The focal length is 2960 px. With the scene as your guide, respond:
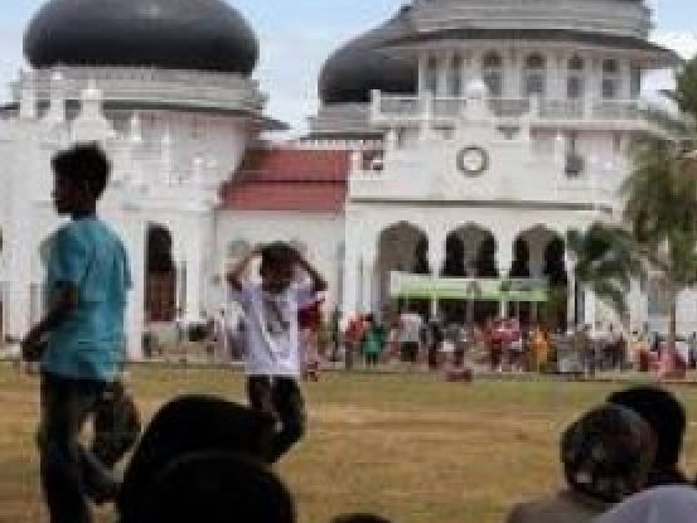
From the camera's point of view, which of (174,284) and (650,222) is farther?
(174,284)

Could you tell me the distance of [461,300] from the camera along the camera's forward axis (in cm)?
6597

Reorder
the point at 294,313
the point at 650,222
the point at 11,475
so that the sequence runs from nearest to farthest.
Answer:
the point at 294,313, the point at 11,475, the point at 650,222

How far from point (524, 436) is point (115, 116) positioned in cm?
5134

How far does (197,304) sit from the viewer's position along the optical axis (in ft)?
226

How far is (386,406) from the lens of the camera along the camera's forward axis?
2971 centimetres

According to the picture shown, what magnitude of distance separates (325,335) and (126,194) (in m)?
7.18

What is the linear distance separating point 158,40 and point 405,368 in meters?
25.6

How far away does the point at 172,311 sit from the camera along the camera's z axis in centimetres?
6843

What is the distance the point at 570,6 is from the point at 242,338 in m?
56.6

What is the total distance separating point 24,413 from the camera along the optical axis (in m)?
25.5

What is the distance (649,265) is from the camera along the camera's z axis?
60148mm

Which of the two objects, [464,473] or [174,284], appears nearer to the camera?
[464,473]

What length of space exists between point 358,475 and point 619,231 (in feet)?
134

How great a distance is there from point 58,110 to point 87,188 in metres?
53.9

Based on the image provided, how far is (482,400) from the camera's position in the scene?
3308 cm

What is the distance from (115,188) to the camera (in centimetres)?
6143

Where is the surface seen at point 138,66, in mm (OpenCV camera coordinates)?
(-5312, -4929, 74886)

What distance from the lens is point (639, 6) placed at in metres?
72.1

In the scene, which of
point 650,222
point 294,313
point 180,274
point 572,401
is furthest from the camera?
point 180,274

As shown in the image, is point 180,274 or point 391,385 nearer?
point 391,385

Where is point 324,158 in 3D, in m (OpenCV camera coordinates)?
(-0.60, -2.61, 74.77)

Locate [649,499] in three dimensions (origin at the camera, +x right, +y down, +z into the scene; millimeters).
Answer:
(385, 305, 3777)
